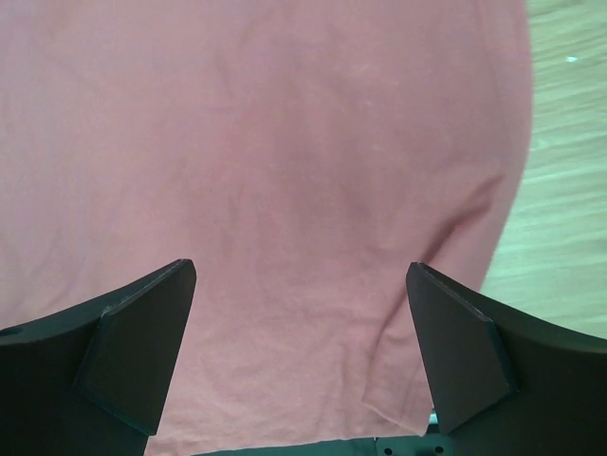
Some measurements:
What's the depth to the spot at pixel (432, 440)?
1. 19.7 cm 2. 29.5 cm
2
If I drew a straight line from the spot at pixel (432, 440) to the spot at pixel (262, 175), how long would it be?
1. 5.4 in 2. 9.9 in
2
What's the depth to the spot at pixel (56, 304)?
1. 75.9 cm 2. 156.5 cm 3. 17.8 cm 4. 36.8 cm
4
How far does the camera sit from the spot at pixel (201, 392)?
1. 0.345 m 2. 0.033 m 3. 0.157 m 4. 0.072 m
1
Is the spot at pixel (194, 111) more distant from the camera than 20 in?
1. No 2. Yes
1
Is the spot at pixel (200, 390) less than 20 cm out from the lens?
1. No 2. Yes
1
